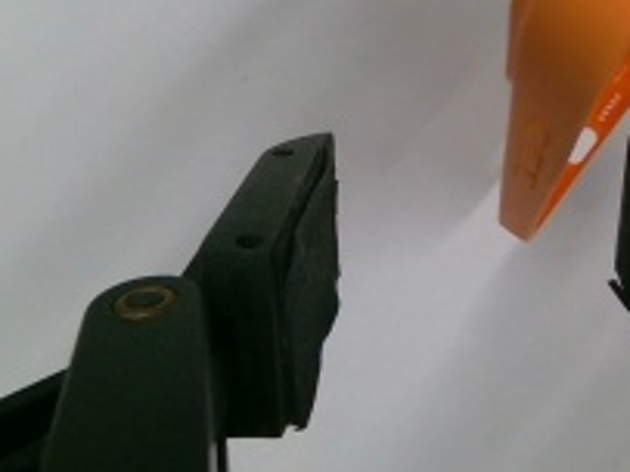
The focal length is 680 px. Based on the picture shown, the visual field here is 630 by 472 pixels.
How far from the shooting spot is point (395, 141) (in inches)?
9.63

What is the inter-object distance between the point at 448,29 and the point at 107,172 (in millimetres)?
133

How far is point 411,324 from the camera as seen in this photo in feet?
0.800

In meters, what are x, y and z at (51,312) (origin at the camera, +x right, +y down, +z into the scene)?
(-0.088, 0.025, 0.252)

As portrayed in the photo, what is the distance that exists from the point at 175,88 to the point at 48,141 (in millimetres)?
47

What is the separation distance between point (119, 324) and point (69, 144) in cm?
19.1

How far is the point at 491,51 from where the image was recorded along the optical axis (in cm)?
24.2

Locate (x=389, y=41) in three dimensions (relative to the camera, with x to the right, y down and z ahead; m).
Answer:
(0.028, -0.072, 0.245)

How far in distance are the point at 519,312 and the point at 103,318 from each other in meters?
0.191

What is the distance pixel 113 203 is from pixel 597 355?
0.598ft

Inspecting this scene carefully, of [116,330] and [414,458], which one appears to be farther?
[414,458]

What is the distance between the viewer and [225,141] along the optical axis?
0.815ft

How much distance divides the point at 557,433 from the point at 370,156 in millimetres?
122

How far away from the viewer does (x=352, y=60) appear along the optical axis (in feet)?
0.806

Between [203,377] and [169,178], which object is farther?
[169,178]

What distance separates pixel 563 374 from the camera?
24.0 cm

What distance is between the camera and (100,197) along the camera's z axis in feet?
0.824

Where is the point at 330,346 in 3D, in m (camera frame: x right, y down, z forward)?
(0.007, 0.039, 0.246)

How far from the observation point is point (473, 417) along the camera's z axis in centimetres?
24.2

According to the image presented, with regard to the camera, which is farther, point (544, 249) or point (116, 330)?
point (544, 249)

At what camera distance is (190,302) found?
7.9 cm
